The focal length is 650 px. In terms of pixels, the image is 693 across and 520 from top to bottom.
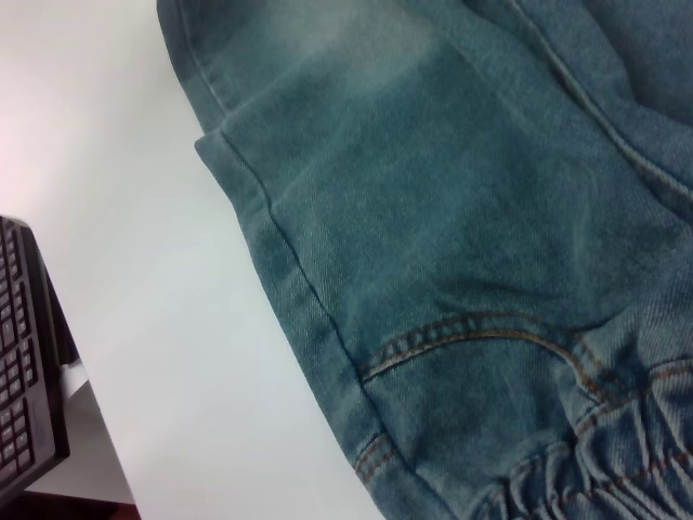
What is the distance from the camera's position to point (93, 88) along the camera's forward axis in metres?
0.471

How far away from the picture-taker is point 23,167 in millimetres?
474

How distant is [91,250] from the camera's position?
1.310 feet

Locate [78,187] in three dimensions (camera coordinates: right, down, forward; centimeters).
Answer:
(-17.9, -4.8, 43.1)

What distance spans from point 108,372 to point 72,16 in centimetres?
33.0

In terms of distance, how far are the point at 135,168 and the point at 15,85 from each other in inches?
8.15

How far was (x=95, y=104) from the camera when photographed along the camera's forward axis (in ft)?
1.509

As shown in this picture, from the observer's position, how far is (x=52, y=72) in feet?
1.685

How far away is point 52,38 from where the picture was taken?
53.6cm

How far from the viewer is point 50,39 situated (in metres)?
0.538

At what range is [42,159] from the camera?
0.466 metres

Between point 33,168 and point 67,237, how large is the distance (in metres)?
0.086

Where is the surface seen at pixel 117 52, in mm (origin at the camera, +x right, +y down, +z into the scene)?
(-170, -150, 475)

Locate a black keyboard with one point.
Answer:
(24,359)

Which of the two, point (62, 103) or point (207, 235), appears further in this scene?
point (62, 103)

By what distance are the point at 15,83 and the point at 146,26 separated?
14.7 centimetres
